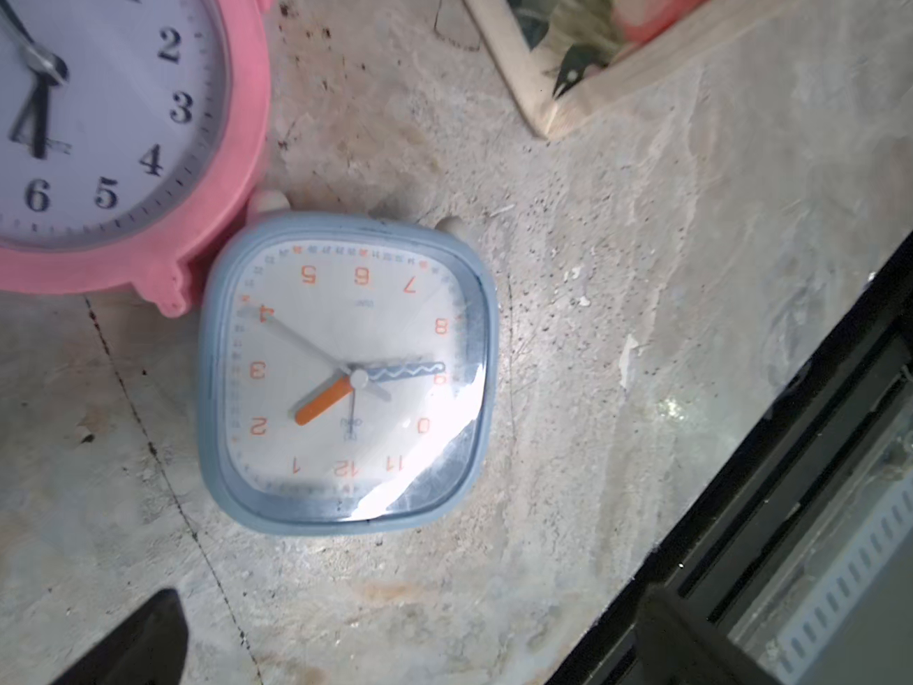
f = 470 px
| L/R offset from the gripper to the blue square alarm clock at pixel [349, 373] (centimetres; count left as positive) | 2.0 |
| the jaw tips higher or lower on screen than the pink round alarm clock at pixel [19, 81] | lower |
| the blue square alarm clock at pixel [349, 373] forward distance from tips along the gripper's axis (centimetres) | 6.3 |
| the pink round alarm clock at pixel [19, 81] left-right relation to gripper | left |
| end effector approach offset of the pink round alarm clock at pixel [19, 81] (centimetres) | 7.2 |
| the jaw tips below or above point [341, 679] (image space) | above |
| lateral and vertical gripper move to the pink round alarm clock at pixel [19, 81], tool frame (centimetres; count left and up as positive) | (10.0, 8.8) |
